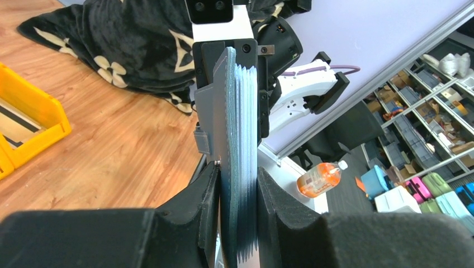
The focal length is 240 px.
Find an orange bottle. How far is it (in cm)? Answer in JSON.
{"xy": [320, 180], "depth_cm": 90.0}
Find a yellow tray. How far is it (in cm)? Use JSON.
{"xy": [38, 106], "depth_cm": 45.4}
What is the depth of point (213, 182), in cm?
11.0
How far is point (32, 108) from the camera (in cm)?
45.9
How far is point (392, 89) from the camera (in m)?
5.441
